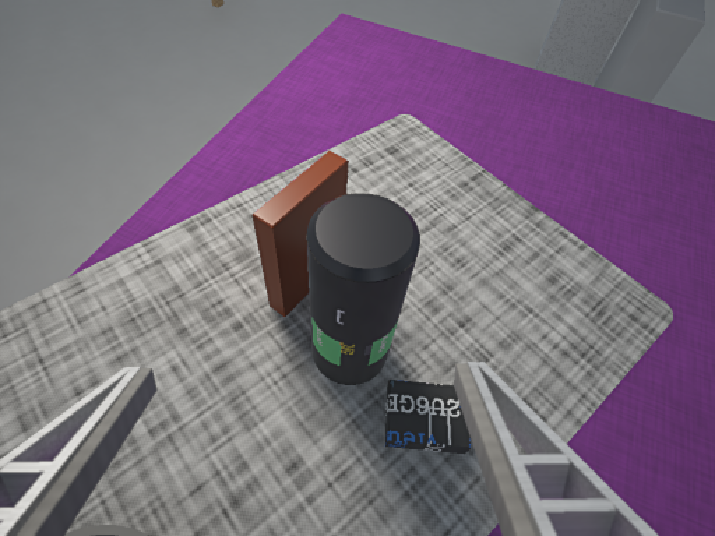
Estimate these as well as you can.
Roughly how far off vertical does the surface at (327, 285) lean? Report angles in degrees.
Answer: 0
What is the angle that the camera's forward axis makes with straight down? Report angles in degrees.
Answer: 35
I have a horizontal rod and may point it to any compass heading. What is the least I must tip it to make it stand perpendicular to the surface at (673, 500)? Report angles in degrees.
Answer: 90
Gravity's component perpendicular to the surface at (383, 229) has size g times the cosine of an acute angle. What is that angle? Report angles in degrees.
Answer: 0
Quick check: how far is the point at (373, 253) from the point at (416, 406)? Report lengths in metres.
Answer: 0.128
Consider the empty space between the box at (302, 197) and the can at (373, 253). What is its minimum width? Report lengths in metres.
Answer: 0.026
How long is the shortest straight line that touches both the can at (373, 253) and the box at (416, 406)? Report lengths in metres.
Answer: 0.009
